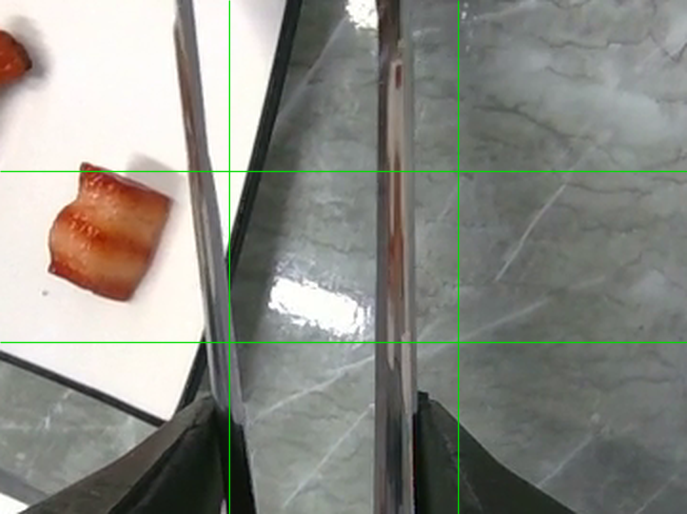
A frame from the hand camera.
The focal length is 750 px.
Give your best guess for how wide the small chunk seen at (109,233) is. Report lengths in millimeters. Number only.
28

